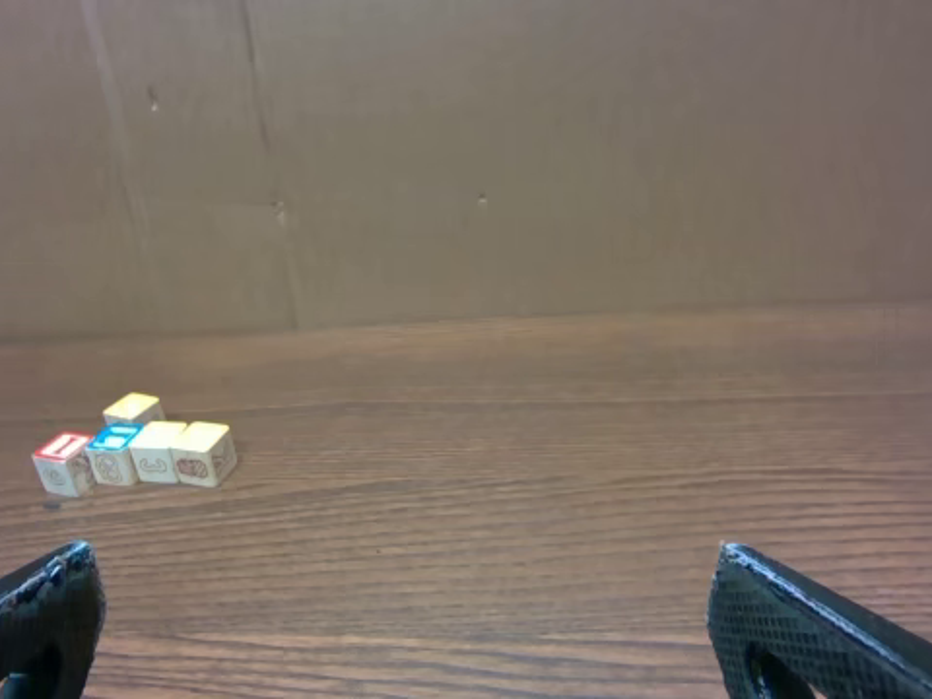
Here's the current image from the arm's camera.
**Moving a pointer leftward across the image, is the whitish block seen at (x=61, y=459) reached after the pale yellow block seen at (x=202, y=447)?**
yes

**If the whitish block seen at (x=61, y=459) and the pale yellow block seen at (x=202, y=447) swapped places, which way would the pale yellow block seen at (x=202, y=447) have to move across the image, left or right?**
left

